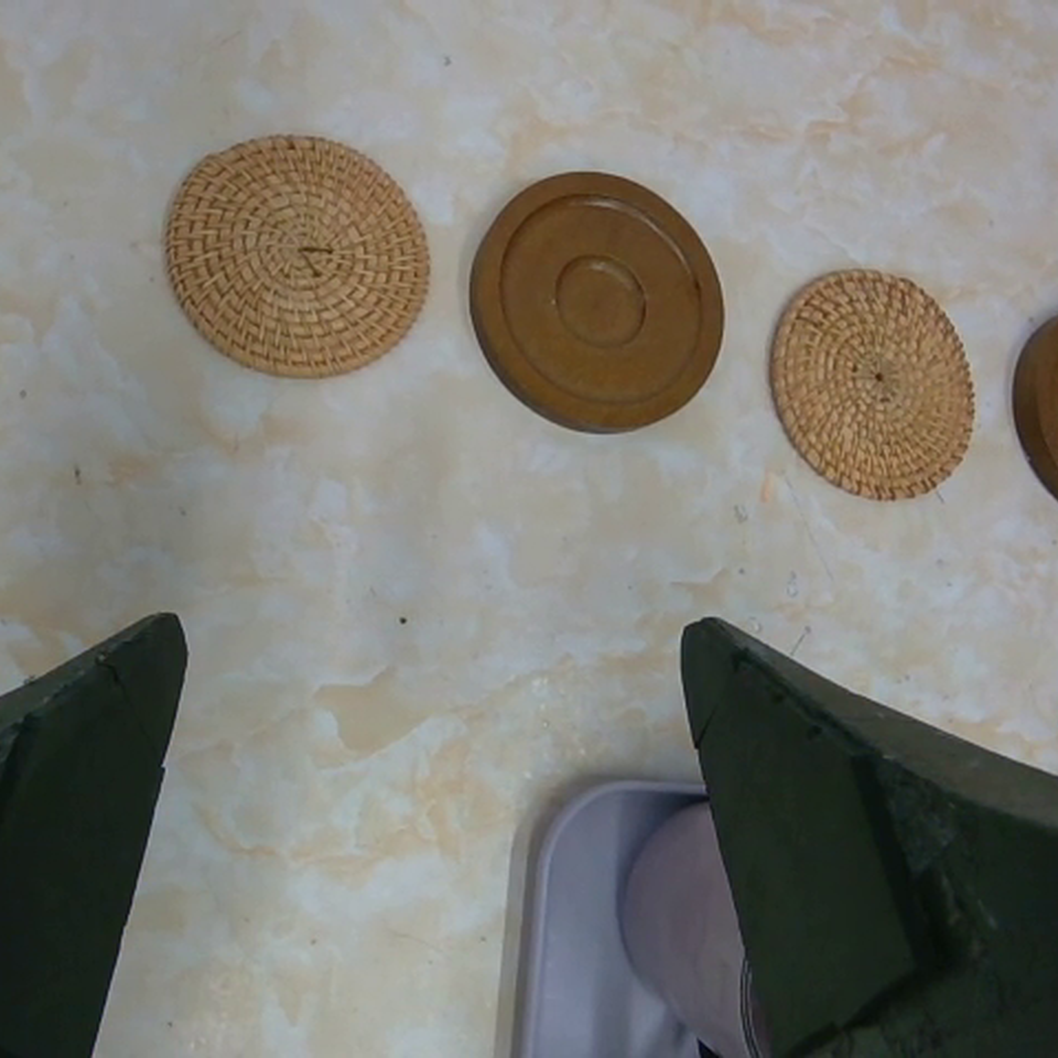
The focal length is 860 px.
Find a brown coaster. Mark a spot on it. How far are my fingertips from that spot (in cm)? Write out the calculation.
Where the fingertips would meet: pixel (433, 641), depth ≈ 14.9 cm
Brown coaster: pixel (596, 287), depth ≈ 35.4 cm
Ahead = object depth − fingertip depth = 35.4 − 14.9 = 20.5 cm
Right of the fingertips ≈ 6.8 cm
Down from the fingertips ≈ -11.9 cm
Straight-line distance = √(ahead² + right² + down²) = √(20.5² + 6.8² + (-11.9)²) = 24.7 cm
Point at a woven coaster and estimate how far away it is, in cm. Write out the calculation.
Pixel: (296, 243)
Edge pixels: (166, 256), (426, 256)
Apparent span = 426 − 166 = 260 px
Physical span ≈ 9.9 cm
Distance from the camera = focal length × physical span ÷ apparent span = 860 × 9.9 ÷ 260 = 32.7 cm
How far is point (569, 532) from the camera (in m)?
0.34
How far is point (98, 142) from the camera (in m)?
0.32
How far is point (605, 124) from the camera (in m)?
0.37
